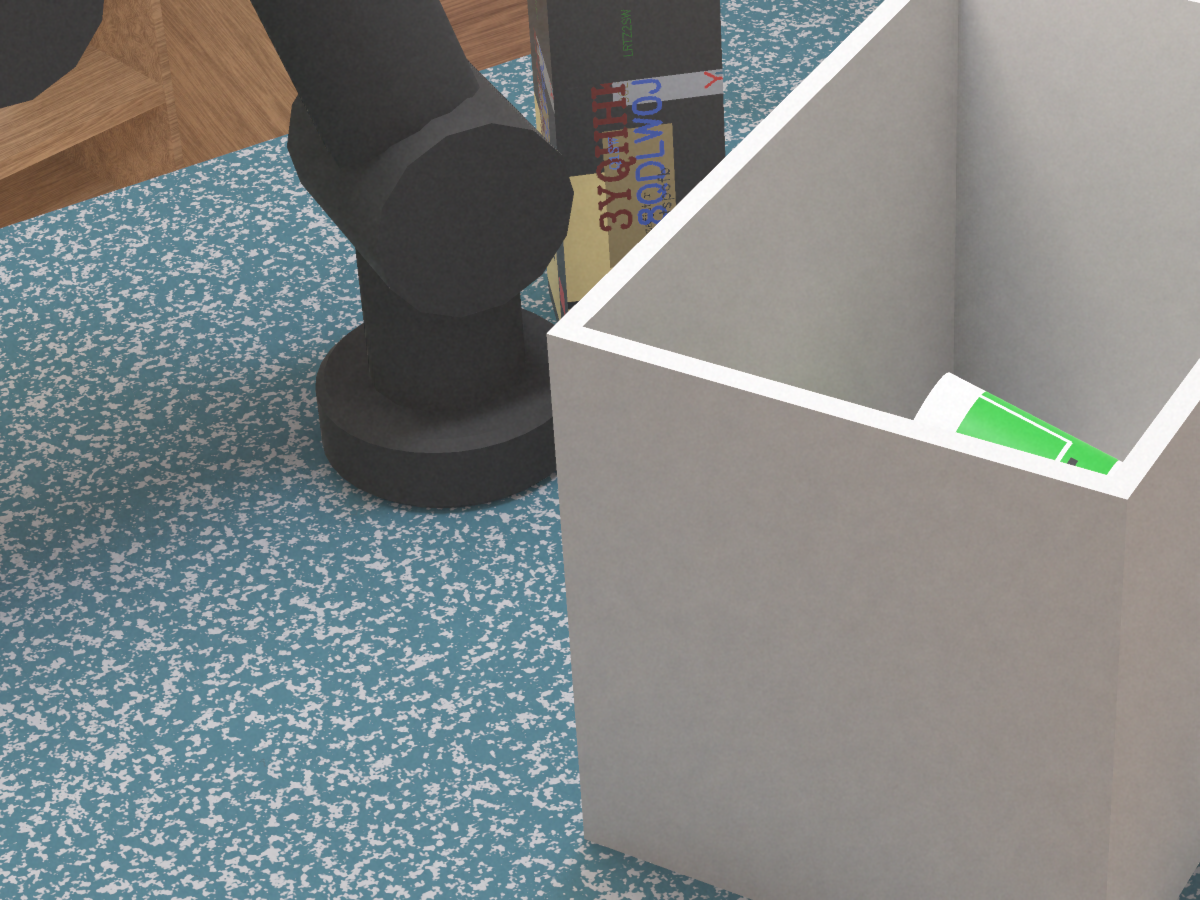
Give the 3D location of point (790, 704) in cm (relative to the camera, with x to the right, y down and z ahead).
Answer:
(6.3, 8.4, 108.9)

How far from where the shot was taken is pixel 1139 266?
4.218 feet

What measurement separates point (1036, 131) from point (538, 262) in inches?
7.96

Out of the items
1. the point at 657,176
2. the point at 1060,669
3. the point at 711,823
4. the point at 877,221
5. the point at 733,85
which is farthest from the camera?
the point at 733,85

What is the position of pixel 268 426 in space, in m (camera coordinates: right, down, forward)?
(-0.142, -0.010, 1.401)

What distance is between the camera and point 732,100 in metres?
1.604

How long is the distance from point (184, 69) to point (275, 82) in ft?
0.815

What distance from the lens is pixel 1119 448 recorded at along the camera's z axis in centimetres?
134.0

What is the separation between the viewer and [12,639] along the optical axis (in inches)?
50.91

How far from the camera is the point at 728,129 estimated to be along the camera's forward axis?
1.582 m

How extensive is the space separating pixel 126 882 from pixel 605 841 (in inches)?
6.79

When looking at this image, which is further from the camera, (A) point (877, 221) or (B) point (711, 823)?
(A) point (877, 221)

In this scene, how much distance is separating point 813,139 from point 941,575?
21.8 cm

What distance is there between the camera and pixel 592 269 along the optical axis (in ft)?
4.535

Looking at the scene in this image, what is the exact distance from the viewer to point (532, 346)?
1378 millimetres

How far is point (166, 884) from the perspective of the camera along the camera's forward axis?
1.175 metres

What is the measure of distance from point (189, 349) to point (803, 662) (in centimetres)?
46.6

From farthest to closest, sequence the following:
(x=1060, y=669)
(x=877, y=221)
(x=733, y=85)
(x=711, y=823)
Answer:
(x=733, y=85)
(x=877, y=221)
(x=711, y=823)
(x=1060, y=669)

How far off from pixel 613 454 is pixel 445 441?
26.8 centimetres

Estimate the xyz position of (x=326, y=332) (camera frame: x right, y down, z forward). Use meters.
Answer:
(-0.121, -0.052, 1.457)

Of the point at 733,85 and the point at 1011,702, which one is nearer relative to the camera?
the point at 1011,702

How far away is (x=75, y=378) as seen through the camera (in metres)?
1.439

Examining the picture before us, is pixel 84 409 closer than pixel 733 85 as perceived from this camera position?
Yes
